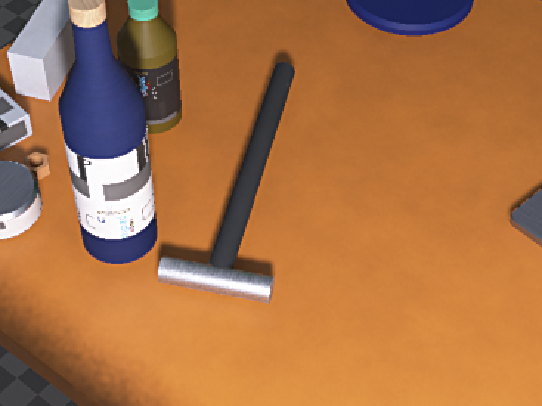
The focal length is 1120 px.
### What depth does the camera see the hammer at (238, 211) at?
about 1.124 m

### Which one is farther, camera-wise: the surface at (251, 297) or the surface at (22, 45)?
the surface at (22, 45)

### Checking: how far is the surface at (220, 304) from my camera right now?
about 1.079 m

### what depth is the surface at (33, 71) at
about 1.236 m

### camera to the surface at (279, 312) distance pls
about 1.074 m

### Range to the surface at (16, 118)?
about 1.201 m

